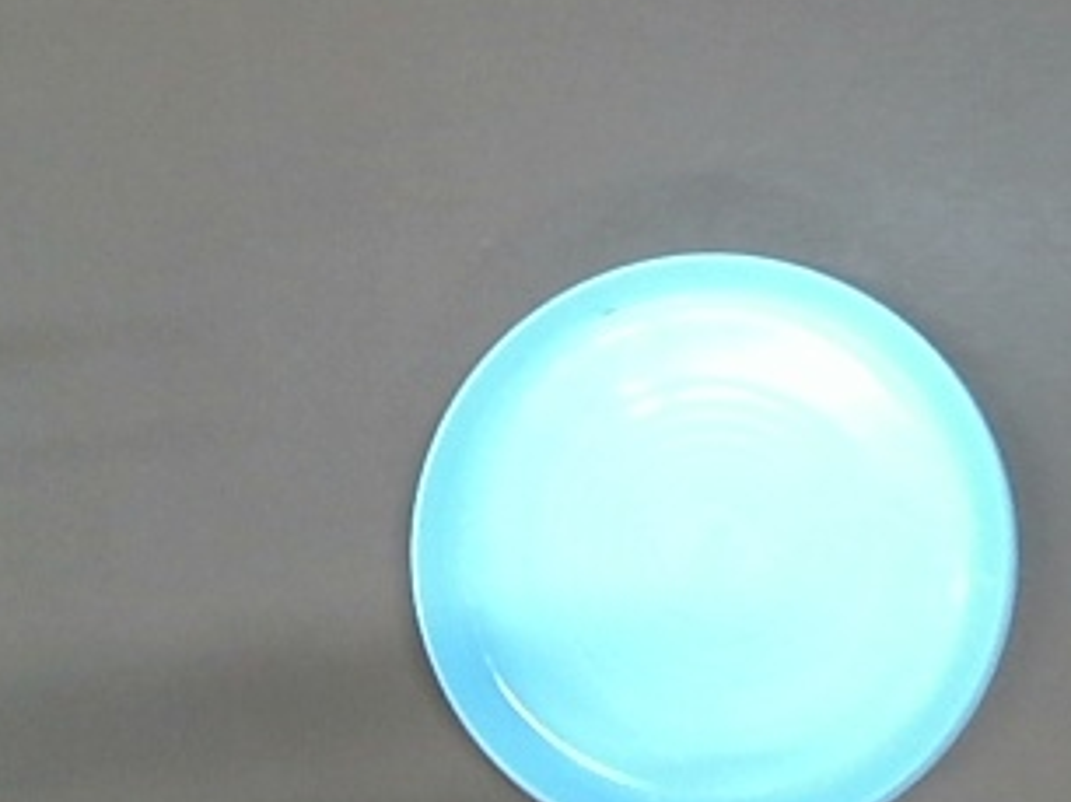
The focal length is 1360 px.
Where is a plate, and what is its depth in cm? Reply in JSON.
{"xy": [715, 530], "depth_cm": 42.3}
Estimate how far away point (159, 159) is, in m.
0.426
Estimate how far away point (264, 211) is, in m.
0.426
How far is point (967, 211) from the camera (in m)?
0.421
